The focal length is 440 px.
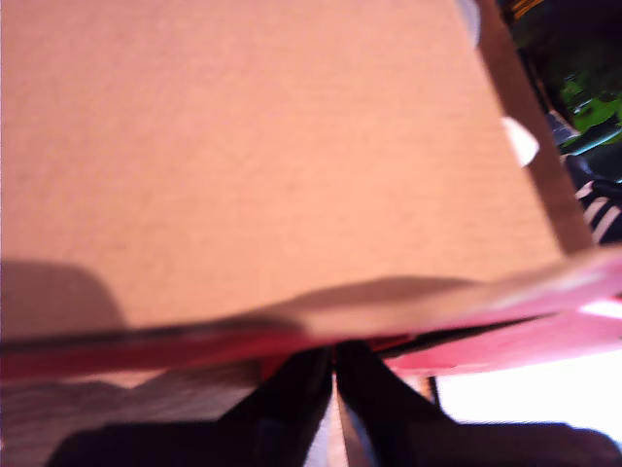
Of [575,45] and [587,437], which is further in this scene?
[575,45]

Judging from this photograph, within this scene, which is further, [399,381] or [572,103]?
[572,103]

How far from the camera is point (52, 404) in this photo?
0.123 meters

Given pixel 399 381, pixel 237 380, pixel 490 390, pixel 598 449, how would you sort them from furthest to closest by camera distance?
1. pixel 490 390
2. pixel 237 380
3. pixel 399 381
4. pixel 598 449

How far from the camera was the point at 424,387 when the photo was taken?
238 millimetres

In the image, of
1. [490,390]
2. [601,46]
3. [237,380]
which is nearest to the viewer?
[237,380]

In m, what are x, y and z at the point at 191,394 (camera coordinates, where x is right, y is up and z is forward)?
(-0.045, -0.052, 0.151)

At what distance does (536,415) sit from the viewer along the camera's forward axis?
31.9 centimetres

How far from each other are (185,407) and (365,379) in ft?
0.269

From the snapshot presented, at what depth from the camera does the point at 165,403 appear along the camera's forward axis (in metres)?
0.145

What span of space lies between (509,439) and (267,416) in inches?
1.68

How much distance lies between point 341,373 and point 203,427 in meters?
0.055

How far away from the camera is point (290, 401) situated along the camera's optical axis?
86 millimetres

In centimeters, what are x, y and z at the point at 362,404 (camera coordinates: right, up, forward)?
(0.8, -3.1, 8.6)

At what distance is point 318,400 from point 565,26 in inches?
27.23

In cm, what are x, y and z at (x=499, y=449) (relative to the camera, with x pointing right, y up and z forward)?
(2.1, -2.5, 5.3)

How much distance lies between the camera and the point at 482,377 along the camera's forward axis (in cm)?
28.3

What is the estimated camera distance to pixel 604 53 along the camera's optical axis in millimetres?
610

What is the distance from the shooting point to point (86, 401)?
129 mm

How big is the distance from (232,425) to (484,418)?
0.251 metres

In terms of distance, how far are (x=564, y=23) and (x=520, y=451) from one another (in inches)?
27.98

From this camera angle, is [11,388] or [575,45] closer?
[11,388]

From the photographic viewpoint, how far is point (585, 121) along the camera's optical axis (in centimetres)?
75.4
